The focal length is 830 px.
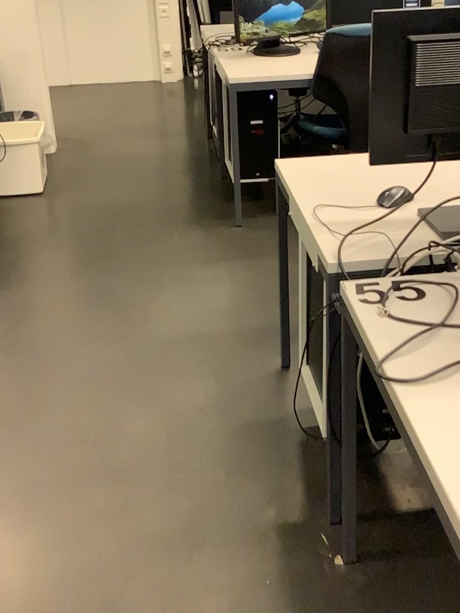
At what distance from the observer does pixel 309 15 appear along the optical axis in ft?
13.6

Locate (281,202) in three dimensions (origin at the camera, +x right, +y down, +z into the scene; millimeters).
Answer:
(167, -337, 2653)

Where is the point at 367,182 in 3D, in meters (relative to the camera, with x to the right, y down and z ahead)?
(0.38, -0.34, 2.25)

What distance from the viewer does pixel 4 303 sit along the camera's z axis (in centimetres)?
334

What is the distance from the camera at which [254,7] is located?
4050mm

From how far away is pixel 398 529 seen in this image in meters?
2.14

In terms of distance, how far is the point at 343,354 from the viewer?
186cm

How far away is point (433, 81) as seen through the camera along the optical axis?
1.82 metres

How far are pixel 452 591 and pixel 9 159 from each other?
11.4ft

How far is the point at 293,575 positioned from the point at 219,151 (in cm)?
246

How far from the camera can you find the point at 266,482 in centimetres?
230

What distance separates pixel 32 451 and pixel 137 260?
1.35 metres

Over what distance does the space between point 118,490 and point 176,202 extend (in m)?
2.24

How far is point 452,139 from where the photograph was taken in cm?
187

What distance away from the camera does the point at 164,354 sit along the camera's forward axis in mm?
2951

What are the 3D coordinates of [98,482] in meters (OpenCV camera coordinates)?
(-0.36, 0.48, 2.34)

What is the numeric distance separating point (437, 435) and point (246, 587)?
2.96ft
